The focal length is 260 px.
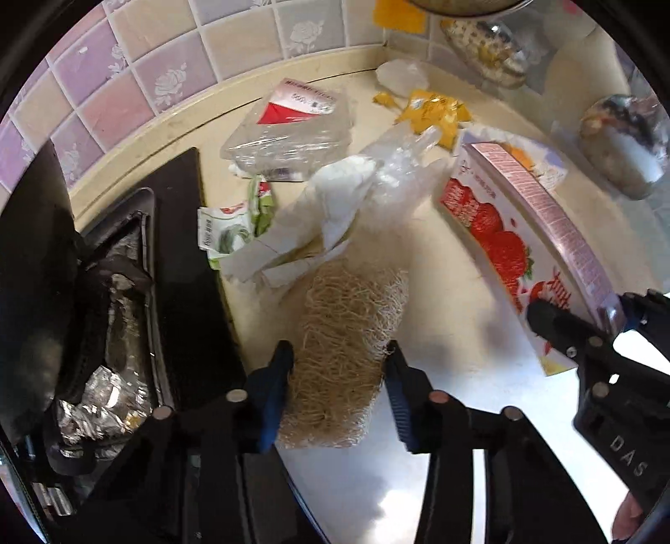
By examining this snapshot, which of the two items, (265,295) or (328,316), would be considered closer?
(328,316)

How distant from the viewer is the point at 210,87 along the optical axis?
9.74 inches

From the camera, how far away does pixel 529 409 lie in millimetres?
115

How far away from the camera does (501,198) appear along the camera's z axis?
10.7cm

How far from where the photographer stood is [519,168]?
108mm

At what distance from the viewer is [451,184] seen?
139mm

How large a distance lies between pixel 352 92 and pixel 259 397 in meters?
0.353

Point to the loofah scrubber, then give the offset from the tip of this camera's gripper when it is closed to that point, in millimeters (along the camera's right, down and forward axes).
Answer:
(346, 335), offset (5, -15, -34)

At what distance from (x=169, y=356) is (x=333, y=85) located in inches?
14.77

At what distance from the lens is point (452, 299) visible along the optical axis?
0.498 feet

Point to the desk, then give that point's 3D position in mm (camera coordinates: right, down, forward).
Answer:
[457, 318], at (77, 22, 147)

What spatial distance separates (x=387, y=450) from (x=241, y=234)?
175 millimetres

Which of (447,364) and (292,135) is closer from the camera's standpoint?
(447,364)

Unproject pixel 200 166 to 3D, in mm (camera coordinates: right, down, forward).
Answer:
(-148, -129, 238)

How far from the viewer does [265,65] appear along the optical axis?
0.256 m

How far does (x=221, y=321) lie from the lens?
15.6 centimetres

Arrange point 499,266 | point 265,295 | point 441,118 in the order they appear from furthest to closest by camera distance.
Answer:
1. point 441,118
2. point 265,295
3. point 499,266

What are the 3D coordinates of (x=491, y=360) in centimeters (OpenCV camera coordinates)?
(9.8, 4.8, 13.3)

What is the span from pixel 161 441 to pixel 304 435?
0.057m
